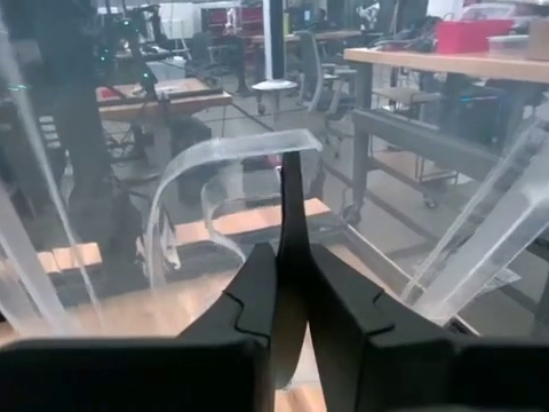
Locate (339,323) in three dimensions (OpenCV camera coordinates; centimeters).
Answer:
(1.3, 2.3, 7.4)

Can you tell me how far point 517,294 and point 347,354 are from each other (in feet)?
6.548

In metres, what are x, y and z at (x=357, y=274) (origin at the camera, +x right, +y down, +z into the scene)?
(0.019, 0.015, 0.086)

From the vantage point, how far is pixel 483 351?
37 mm

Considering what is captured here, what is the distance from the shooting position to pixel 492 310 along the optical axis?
1.626 metres

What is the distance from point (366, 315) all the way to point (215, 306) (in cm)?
2.8

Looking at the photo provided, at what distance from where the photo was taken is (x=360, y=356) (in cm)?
6.4

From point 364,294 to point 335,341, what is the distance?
1.1cm

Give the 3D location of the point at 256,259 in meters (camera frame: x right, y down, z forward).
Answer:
(-0.005, 0.013, 0.094)

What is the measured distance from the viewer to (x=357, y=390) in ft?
0.220

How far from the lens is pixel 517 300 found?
167.4cm

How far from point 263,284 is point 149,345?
0.045 metres

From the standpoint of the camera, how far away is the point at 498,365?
3.6cm

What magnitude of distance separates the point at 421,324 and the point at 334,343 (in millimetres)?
20

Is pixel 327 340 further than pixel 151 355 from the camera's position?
Yes

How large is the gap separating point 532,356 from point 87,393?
0.140ft

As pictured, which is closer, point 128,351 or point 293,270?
point 128,351

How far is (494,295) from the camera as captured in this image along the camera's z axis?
171.2 centimetres

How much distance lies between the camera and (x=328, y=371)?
0.083 m

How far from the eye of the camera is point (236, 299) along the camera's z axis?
0.235ft
